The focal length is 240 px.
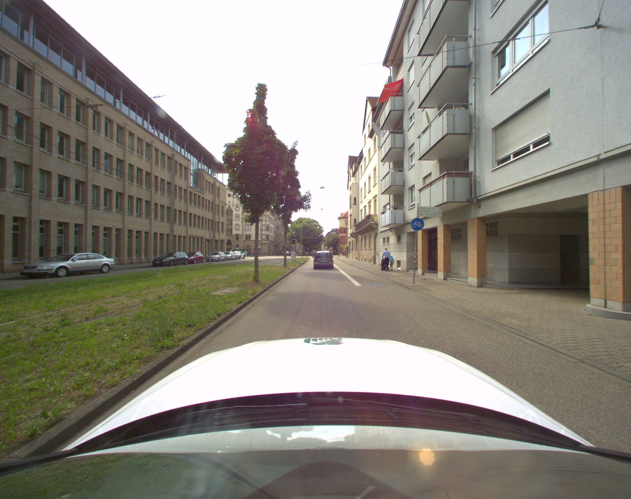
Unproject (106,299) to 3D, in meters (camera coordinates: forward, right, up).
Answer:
(6.87, -6.20, -1.48)

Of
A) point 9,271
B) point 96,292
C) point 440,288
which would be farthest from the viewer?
point 9,271

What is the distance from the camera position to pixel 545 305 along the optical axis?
20.4ft

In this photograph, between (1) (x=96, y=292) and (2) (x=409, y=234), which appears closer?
(1) (x=96, y=292)

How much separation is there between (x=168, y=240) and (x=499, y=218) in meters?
34.5

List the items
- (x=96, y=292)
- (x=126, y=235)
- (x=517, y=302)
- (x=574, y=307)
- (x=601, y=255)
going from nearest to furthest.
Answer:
(x=601, y=255) → (x=574, y=307) → (x=517, y=302) → (x=96, y=292) → (x=126, y=235)

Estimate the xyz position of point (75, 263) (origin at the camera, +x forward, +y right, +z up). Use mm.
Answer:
(14595, -15140, -922)

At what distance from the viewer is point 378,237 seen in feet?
81.7

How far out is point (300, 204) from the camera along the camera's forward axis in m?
18.8

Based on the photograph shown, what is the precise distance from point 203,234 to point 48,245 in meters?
22.4

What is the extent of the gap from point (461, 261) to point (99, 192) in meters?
29.2

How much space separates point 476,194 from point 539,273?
4079mm

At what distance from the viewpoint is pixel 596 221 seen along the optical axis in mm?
5434

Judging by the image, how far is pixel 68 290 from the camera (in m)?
8.59

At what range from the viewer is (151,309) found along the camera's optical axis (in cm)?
566

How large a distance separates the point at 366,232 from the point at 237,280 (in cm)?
2386

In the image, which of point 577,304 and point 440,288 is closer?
point 577,304

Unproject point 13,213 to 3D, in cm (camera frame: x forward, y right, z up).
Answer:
(1519, -1968, 220)

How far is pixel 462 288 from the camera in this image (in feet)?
30.7

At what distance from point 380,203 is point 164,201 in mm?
26654

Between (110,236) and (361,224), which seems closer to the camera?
(110,236)

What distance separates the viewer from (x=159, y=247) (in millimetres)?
29713

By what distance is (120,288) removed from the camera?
8917 mm
